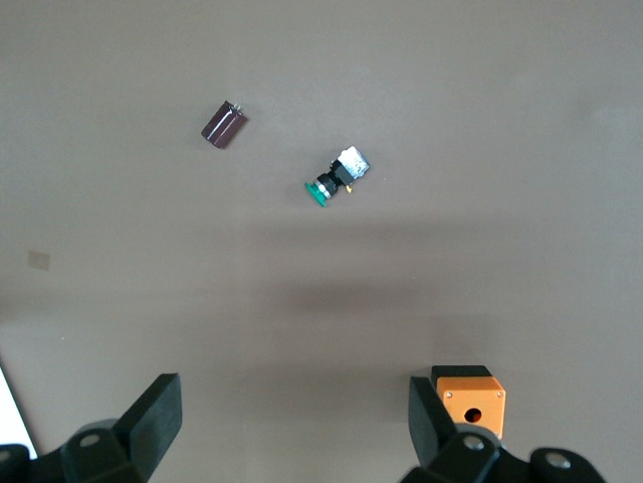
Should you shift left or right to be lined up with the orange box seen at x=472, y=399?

Right

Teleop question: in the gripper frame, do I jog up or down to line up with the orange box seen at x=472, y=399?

Down

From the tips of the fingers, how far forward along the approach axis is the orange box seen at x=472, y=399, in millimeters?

303mm

